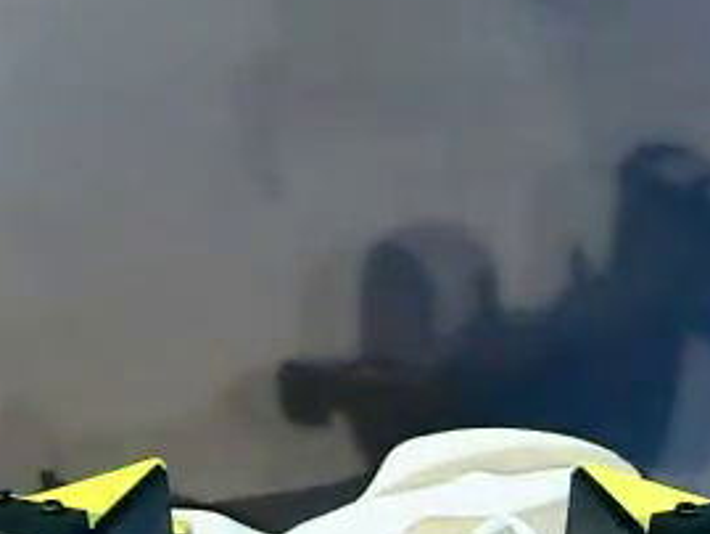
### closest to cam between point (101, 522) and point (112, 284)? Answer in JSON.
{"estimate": "point (101, 522)"}

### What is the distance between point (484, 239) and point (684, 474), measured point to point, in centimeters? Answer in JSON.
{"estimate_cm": 18.2}

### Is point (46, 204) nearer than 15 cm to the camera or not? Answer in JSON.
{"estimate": false}

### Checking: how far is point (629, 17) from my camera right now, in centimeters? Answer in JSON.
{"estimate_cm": 28.1}

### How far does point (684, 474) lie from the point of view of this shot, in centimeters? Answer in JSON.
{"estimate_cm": 26.3}

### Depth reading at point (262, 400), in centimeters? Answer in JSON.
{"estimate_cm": 27.1}

